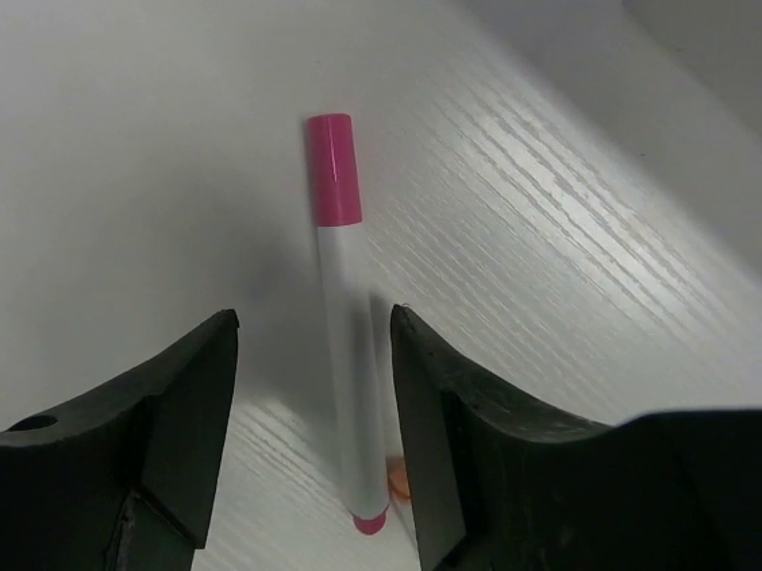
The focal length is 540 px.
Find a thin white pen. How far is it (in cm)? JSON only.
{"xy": [342, 300], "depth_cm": 15.7}
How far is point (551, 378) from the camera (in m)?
0.16
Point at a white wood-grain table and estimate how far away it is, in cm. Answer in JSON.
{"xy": [573, 262], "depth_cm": 15.4}
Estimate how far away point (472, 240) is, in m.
0.15
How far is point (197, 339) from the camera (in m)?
0.12
